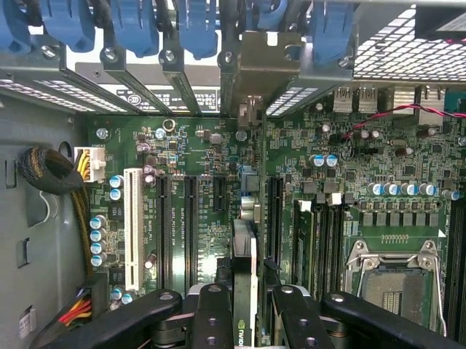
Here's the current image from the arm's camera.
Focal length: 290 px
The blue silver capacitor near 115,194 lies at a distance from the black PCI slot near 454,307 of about 28 centimetres.
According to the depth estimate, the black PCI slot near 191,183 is 21 centimetres from the camera.
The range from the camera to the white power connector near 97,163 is 19 centimetres.
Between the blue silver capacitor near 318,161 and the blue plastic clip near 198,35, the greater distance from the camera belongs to the blue silver capacitor.
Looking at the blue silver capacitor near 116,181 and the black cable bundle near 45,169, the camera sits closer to the black cable bundle.
